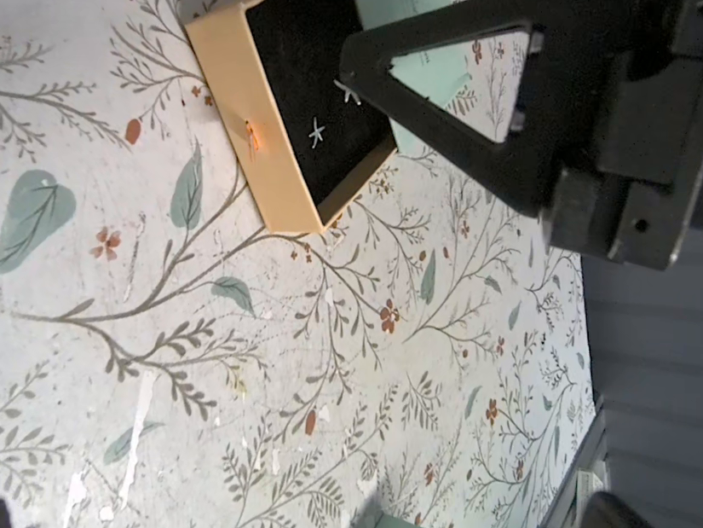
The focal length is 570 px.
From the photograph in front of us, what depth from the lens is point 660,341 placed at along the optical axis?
66.2cm

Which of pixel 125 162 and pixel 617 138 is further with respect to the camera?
pixel 125 162

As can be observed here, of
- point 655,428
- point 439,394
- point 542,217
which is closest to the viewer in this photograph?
point 542,217

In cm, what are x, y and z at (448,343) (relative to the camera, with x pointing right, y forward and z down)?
(6.0, 39.1, 4.6)

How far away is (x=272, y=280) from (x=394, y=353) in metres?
0.111

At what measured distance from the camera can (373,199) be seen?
12.37 inches

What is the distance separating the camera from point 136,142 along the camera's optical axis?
0.190 metres

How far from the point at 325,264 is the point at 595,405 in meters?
0.507

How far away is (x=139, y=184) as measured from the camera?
0.192 metres

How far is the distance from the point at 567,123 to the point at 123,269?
0.467 feet

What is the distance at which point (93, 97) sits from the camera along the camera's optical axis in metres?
0.175

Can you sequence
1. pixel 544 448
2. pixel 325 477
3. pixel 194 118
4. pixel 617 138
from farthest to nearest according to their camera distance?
pixel 544 448
pixel 325 477
pixel 194 118
pixel 617 138

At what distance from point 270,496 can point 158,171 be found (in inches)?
5.53

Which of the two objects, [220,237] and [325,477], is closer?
[220,237]

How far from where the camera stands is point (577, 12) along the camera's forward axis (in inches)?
5.78

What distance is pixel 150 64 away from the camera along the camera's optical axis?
19.2 cm

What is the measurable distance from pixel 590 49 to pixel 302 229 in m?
0.121

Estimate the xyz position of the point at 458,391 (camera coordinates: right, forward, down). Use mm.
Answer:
(69, 407, 78)

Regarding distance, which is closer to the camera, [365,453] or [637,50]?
[637,50]

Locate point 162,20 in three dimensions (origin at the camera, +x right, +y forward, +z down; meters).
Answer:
(-0.069, 0.195, -0.083)

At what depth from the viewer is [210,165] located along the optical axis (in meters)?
0.218

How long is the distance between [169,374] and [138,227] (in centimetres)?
5.1

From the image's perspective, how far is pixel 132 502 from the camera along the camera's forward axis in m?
0.197
